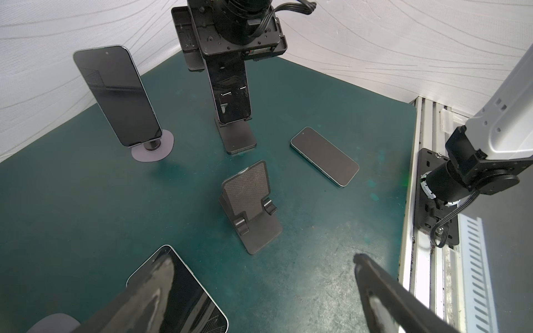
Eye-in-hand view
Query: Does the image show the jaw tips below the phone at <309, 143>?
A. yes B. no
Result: A
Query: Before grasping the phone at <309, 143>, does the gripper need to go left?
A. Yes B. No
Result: B
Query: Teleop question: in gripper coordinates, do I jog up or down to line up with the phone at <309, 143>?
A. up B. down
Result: B
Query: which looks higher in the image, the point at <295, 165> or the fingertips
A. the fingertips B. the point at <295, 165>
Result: B
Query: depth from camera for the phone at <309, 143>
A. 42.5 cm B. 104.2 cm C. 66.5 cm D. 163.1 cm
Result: A
